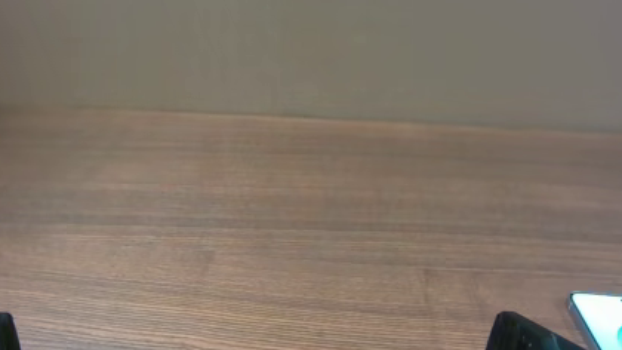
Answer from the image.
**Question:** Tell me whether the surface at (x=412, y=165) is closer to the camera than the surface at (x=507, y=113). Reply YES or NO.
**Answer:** YES

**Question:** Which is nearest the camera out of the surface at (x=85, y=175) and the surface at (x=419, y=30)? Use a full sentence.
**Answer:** The surface at (x=85, y=175) and the surface at (x=419, y=30) differ in depth, and the closer of them is the surface at (x=85, y=175).

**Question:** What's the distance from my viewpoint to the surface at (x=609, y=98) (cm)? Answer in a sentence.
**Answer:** The distance from the camera to the surface at (x=609, y=98) comes out to 62.5 centimetres.

